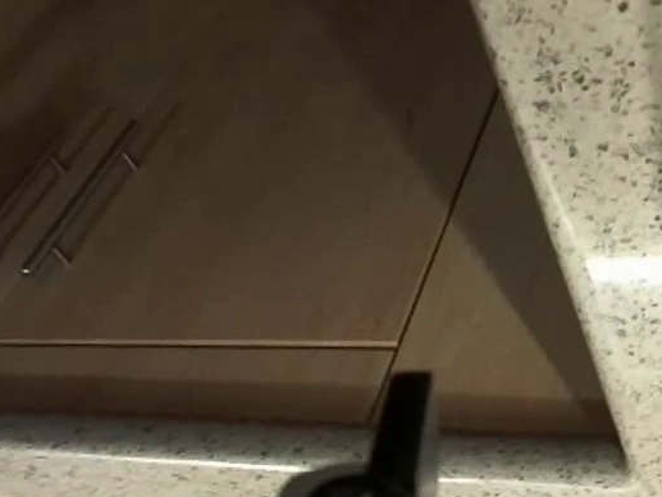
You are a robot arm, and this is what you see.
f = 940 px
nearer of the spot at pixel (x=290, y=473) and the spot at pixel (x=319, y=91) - the spot at pixel (x=290, y=473)
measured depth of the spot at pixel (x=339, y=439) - 59.4 cm
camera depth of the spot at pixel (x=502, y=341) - 61.8 cm
